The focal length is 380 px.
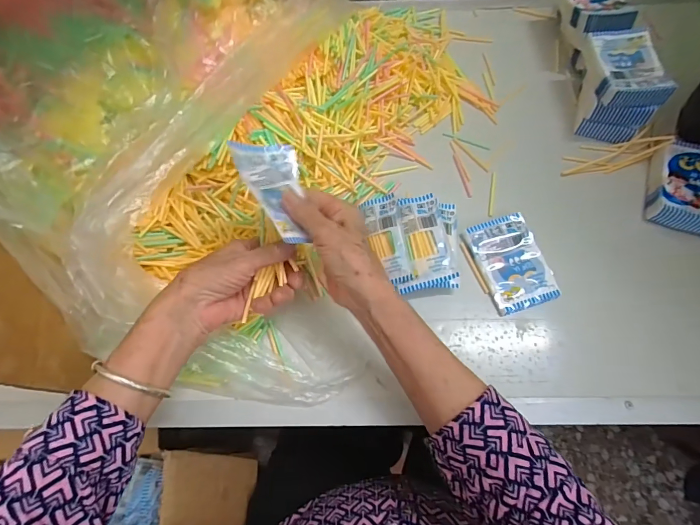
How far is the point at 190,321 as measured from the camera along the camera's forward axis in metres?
0.32

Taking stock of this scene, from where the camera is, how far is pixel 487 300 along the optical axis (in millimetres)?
416

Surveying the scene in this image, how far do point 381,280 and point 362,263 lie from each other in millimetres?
21

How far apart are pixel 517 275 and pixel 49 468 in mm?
432

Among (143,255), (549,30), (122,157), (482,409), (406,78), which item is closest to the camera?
(482,409)

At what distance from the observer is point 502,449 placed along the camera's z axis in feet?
0.92

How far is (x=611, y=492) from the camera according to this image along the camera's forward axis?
90.6 centimetres

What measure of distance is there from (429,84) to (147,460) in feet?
2.19

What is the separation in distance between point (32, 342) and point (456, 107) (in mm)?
530

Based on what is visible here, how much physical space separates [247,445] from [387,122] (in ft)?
2.79

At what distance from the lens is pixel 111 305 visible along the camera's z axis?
324 millimetres

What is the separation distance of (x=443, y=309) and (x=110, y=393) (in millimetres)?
320

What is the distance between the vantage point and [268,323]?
1.356 feet

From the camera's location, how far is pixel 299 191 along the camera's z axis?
35.4 cm

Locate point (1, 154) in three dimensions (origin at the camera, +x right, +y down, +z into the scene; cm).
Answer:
(-27.1, -8.4, 29.6)

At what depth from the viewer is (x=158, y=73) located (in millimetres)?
408

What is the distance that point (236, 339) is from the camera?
0.38m

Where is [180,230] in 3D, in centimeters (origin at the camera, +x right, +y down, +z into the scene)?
(-19.3, -3.7, 43.4)

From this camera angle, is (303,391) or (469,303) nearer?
(303,391)

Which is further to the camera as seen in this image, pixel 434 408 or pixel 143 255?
pixel 143 255

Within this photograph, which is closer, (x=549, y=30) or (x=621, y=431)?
(x=549, y=30)

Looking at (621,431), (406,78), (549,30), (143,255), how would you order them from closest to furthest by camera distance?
1. (143,255)
2. (406,78)
3. (549,30)
4. (621,431)

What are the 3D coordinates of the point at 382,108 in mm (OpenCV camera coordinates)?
(43, -202, 501)
